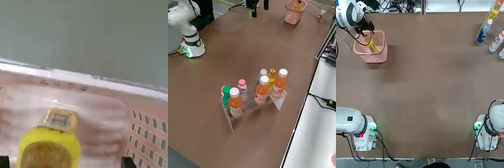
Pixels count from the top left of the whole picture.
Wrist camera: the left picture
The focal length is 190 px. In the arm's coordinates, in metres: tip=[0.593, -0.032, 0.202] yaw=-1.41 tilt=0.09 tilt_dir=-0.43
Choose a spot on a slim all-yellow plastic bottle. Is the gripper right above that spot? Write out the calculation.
Slim all-yellow plastic bottle: pixel (47, 163)
Going straight down, the gripper lands at: (66, 151)
Offset right in the picture ≈ -0.016 m
Offset up in the picture ≈ -0.003 m
Picture right, in the arm's axes = (cos(yaw), sin(yaw)) = (cos(-1.41), sin(-1.41)) = (0.160, -0.987)
Picture up, in the arm's axes = (-sin(yaw), cos(yaw)) = (0.987, 0.160)
Move = offset right × picture right + offset up × picture up = -0.016 × (0.160, -0.987) + (-0.003) × (0.987, 0.160) = (-0.006, 0.015) m
New position = tip + move = (0.593, -0.032) + (-0.006, 0.015) = (0.587, -0.017) m
Length of the move = √((-0.006)² + 0.015²) = 0.016 m
Lined up (within 0.02 m)? 0.016 < 0.02, so yes
